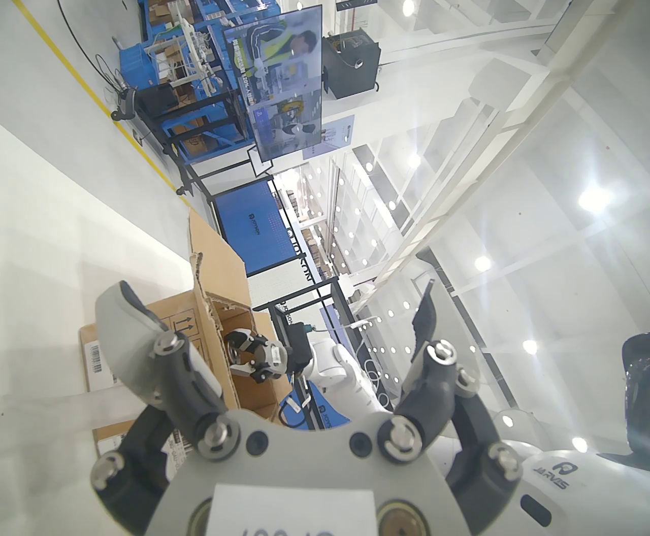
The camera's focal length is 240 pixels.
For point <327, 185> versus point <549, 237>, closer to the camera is point <549, 237>.
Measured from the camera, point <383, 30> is 3.57 metres away.
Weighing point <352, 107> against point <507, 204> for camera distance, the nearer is point <352, 107>.
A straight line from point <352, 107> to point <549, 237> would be 3.85 metres long.
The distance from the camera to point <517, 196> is 4.15 metres.
